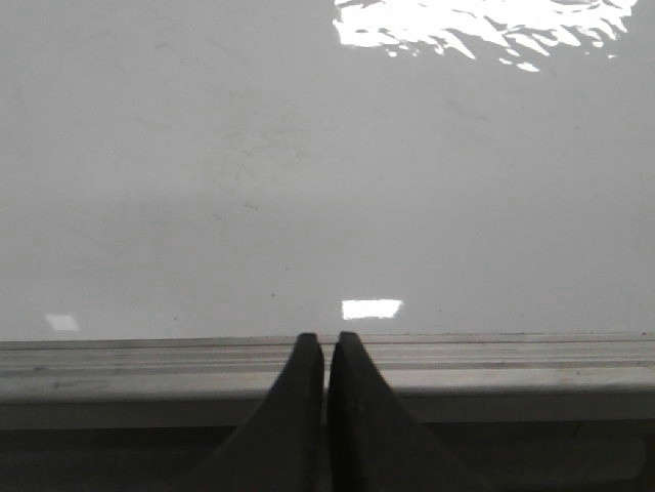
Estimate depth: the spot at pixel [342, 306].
Maybe 186 mm.
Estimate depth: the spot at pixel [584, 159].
Maybe 189 mm.
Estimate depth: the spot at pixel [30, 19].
Maybe 190 mm.
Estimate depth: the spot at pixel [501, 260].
Maybe 186 mm.
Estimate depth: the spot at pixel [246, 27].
Maybe 191 mm.
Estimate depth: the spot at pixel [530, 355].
Maybe 183 mm.
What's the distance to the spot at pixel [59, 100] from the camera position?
189 mm from the camera.
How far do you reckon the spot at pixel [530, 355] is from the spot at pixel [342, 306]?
Roughly 70 mm in a straight line.
